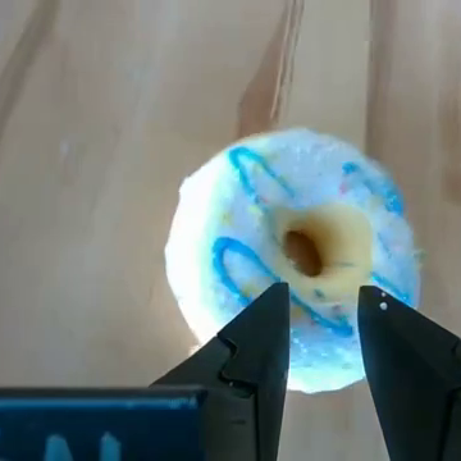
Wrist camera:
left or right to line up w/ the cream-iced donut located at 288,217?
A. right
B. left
B. left
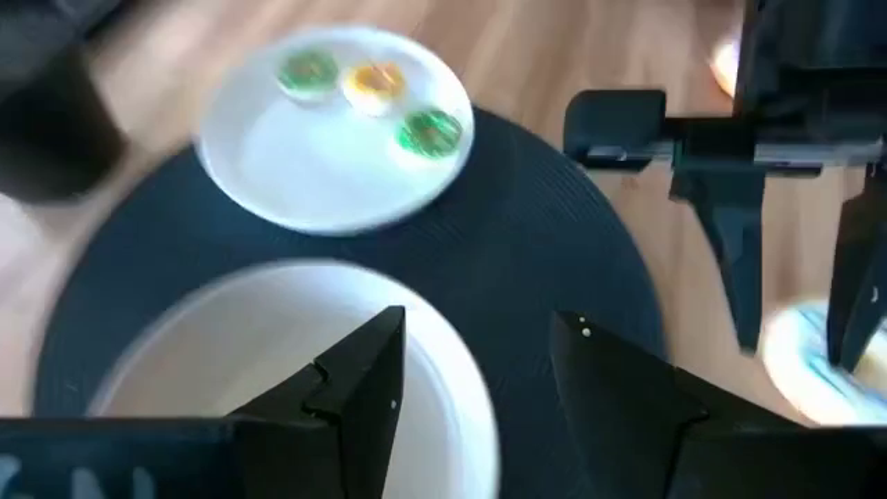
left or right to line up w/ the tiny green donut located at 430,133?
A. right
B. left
B. left
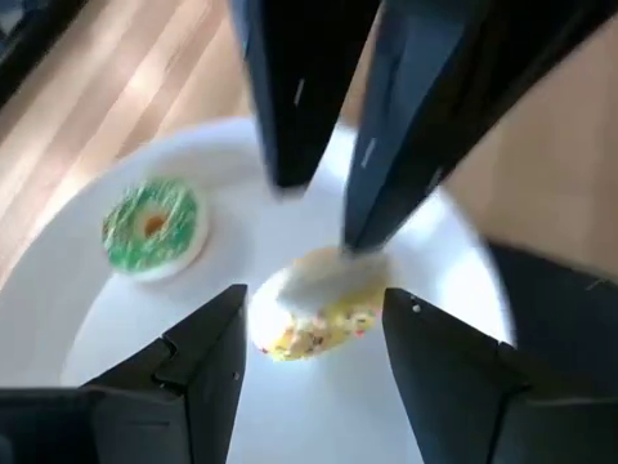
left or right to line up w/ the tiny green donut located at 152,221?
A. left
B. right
A. left
